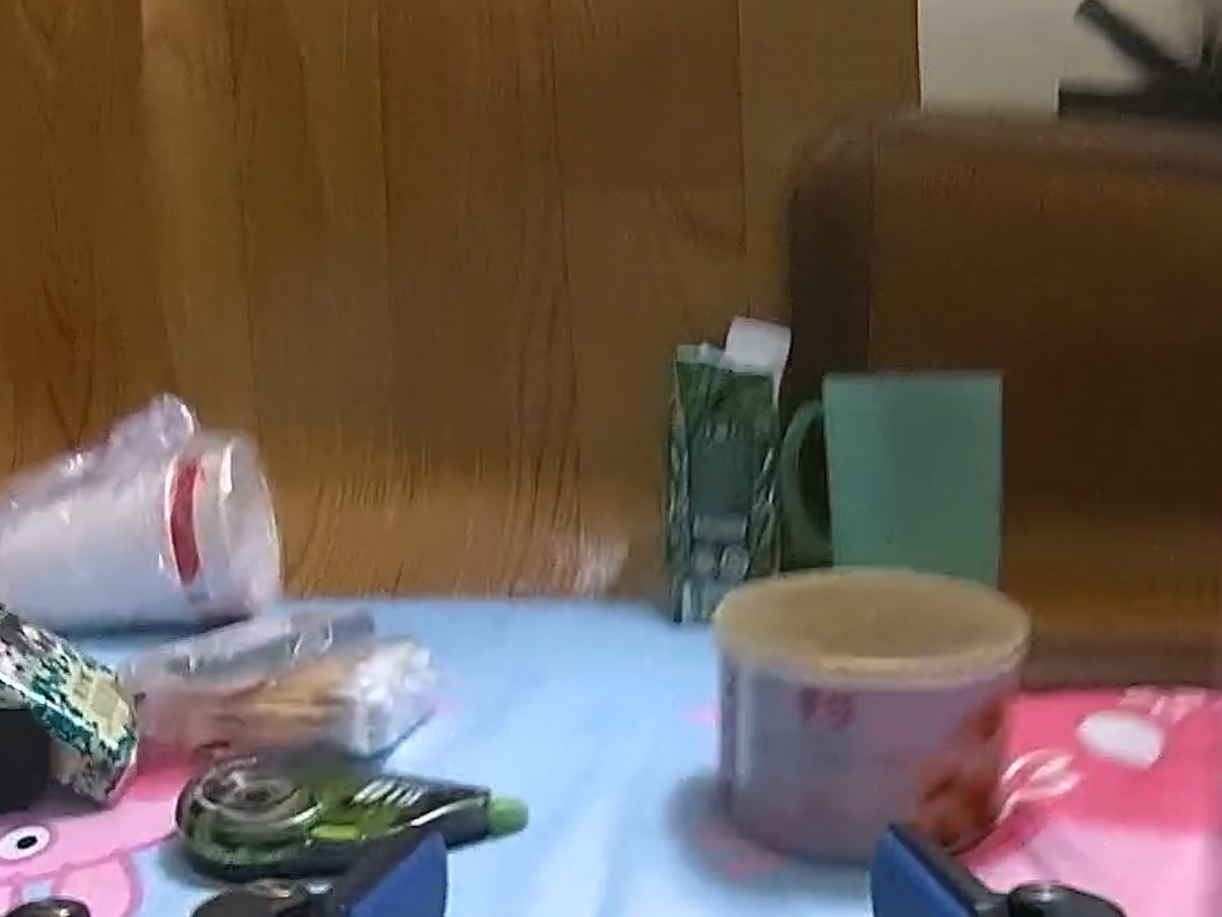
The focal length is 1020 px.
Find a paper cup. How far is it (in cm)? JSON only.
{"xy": [865, 690], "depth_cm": 23.8}
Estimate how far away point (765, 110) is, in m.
0.450
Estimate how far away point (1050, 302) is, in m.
0.446
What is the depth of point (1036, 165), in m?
0.432
